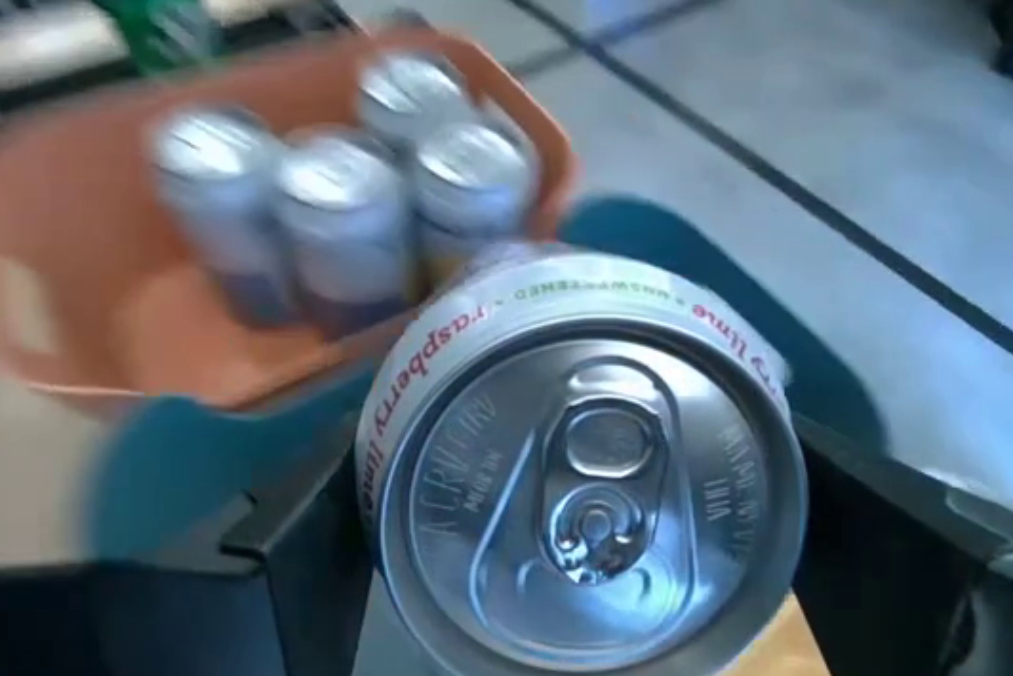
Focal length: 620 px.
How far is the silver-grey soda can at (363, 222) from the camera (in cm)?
31.0
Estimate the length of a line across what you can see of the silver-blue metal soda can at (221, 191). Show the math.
Physical span ≈ 11.2 cm
Edge pixels: (214, 109), (231, 306)
Apparent span = √((231 - 214)² + (306 - 109)²) = 198 px
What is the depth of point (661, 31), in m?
2.249
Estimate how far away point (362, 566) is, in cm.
8.9
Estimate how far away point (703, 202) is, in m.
1.715
